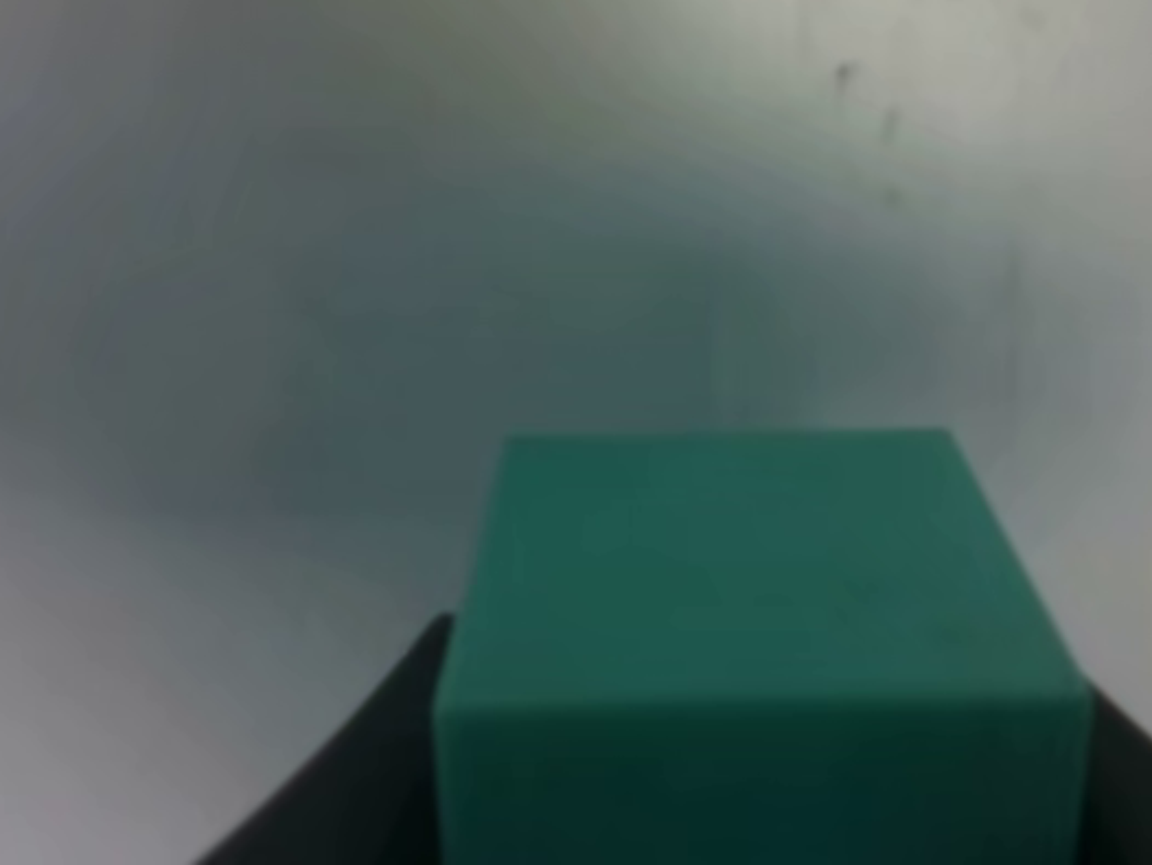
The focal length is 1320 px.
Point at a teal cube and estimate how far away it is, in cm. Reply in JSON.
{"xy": [743, 647], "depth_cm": 8.6}
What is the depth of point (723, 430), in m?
0.158
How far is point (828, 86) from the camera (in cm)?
14.5
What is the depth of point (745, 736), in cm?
8.1
